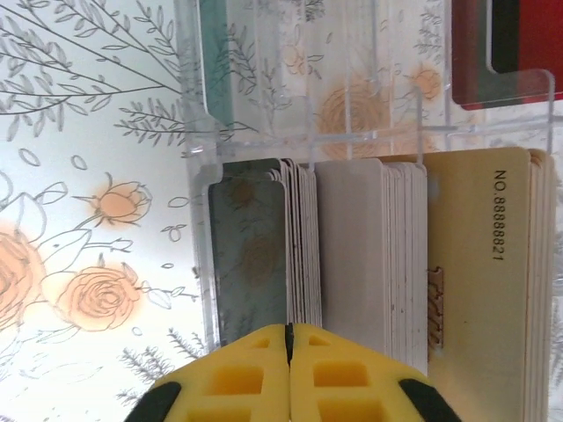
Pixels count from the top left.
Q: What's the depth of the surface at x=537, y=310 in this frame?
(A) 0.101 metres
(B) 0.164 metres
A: A
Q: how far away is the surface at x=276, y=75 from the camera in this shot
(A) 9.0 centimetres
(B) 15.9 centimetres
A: B
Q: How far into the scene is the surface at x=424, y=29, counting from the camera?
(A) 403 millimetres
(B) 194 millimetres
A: B
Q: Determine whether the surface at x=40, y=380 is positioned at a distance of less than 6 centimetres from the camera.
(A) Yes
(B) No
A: B
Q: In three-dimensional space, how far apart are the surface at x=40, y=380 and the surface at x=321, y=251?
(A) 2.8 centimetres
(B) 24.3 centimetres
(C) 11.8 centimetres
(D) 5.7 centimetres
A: C
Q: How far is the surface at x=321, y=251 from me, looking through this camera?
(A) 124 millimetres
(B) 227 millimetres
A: A
